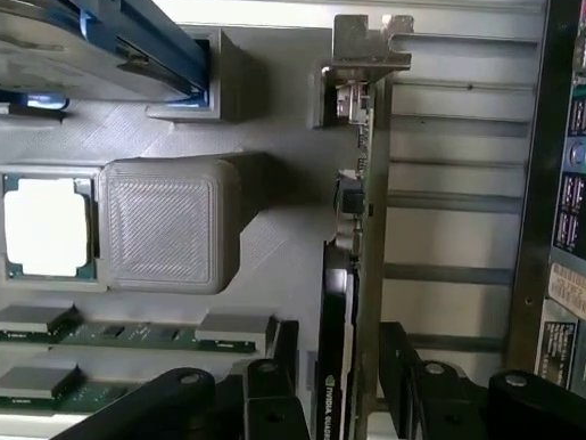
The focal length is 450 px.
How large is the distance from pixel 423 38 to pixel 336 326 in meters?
0.153

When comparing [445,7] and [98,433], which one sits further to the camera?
[445,7]

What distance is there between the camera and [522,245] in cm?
22.0

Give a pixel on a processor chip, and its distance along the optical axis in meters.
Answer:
(47, 225), 0.229 meters

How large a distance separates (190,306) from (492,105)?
0.627 feet

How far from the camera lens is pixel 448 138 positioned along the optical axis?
9.09 inches

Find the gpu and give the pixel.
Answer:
[353,205]

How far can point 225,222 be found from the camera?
97 millimetres

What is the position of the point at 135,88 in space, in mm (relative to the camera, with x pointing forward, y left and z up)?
(177, 62, 52)

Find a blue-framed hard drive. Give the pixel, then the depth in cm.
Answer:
(44,10), 9.5 cm

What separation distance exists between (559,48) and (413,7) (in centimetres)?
7.2

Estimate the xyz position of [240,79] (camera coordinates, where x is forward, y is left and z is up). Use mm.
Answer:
(222, 26, 70)

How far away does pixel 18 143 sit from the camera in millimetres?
239

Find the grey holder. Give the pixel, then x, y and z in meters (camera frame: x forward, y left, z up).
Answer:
[272, 148], at (0.232, 0.011, 0.037)

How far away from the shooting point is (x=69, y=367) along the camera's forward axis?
0.251 metres

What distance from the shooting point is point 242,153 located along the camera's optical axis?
8.71 inches

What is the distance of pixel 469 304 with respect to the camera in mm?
243

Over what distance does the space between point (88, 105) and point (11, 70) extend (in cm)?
7.5

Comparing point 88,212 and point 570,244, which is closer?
point 570,244

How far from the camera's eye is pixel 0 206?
9.42 inches

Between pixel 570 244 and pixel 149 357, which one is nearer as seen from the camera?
pixel 570 244
